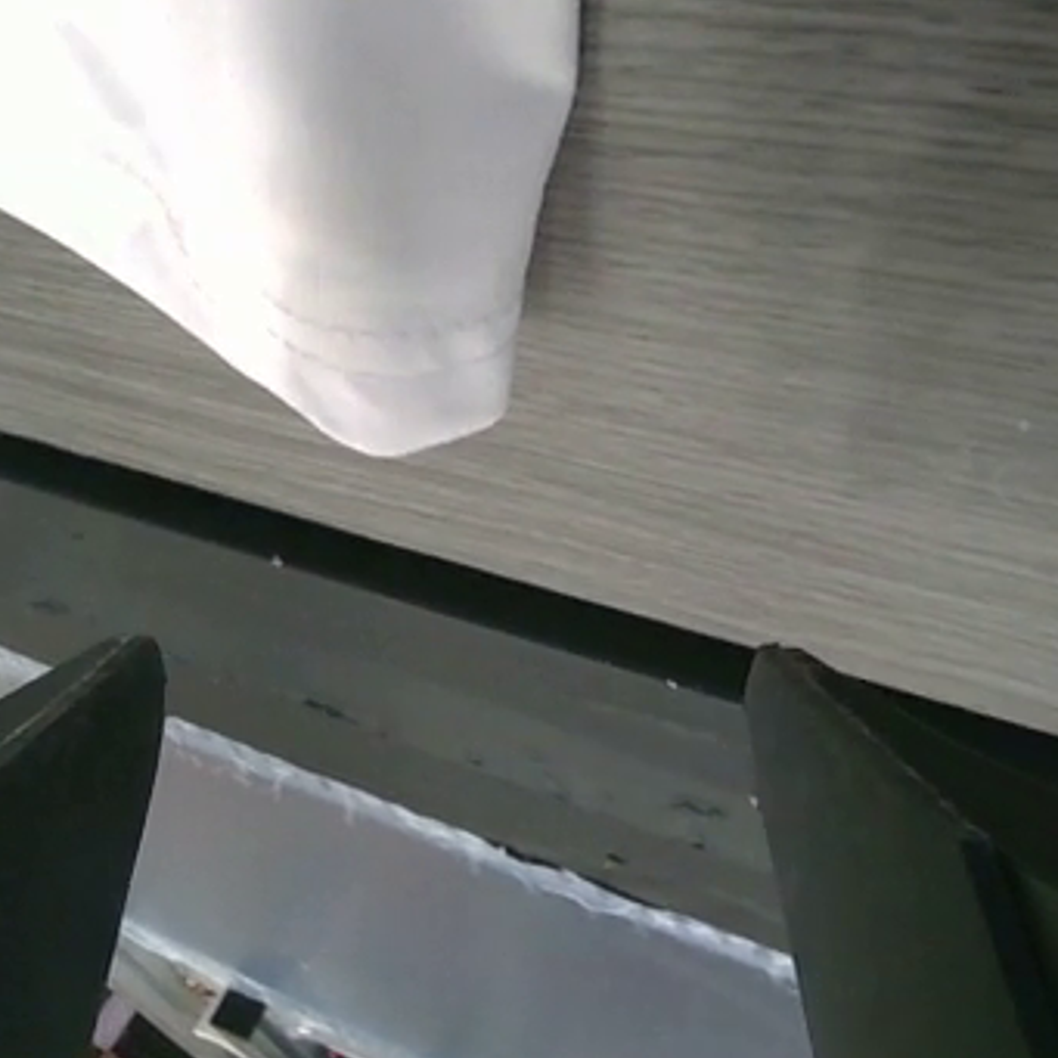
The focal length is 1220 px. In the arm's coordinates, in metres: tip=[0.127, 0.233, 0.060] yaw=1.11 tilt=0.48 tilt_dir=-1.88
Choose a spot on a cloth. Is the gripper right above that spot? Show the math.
Cloth: at (231, 23)
Going straight down, the gripper lands at: (607, 391)
Error right in the image ≈ -0.036 m
Error up in the image ≈ 0.062 m
Image right, in the arm's axes = (cos(yaw), sin(yaw)) = (cos(1.11), sin(1.11)) = (0.445, 0.896)
Image up, in the arm's axes = (-sin(yaw), cos(yaw)) = (-0.896, 0.445)
Move = error right × image right + error up × image up = -0.036 × (0.445, 0.896) + 0.062 × (-0.896, 0.445) = (-0.072, -0.005) m
Goal = tip + move = (0.127, 0.233) + (-0.072, -0.005) = (0.055, 0.228) m
Distance to move = √((-0.072)² + (-0.005)²) = 0.072 m
Lined up (within 0.02 m)? 0.072 ≥ 0.02, so no
